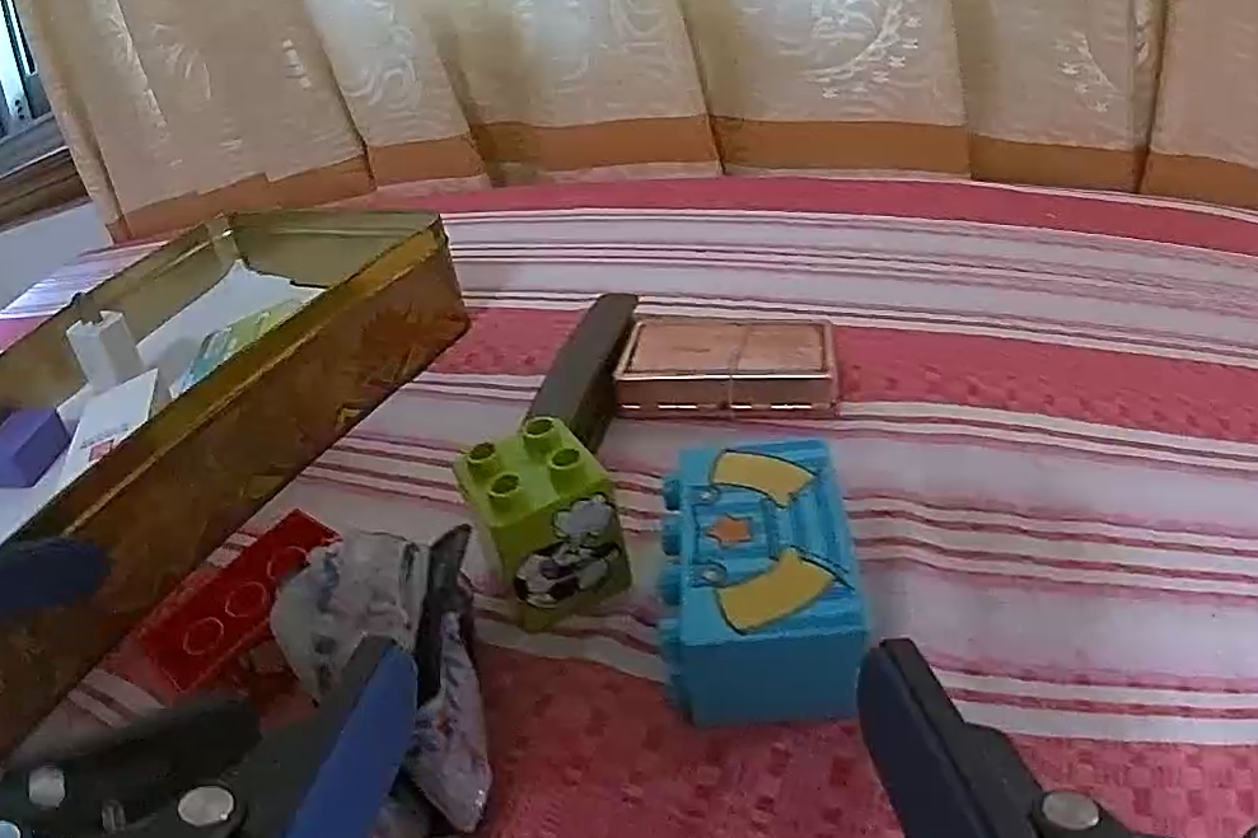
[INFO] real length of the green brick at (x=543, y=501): 4.8 centimeters
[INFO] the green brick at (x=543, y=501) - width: 3.1 centimeters
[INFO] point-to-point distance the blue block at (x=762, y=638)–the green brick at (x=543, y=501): 6.1 centimeters
